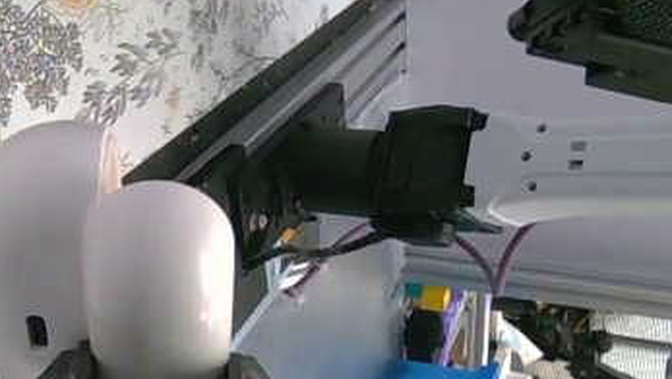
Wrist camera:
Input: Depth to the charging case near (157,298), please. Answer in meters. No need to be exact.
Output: 0.12 meters
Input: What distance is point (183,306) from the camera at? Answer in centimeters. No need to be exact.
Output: 12 centimeters
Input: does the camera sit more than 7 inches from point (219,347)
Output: nope
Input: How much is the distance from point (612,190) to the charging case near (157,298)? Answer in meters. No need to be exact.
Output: 0.41 meters
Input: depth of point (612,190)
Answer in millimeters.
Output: 487 millimeters
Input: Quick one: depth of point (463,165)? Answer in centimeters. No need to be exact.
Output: 55 centimeters
